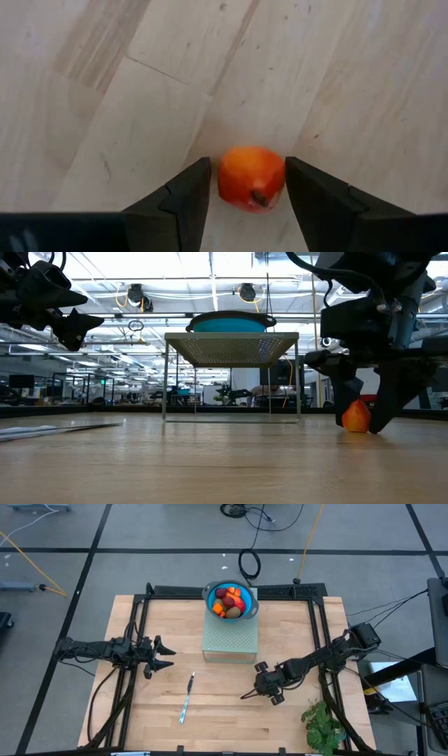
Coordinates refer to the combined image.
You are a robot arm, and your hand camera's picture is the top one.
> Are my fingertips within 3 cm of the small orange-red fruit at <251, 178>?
Yep
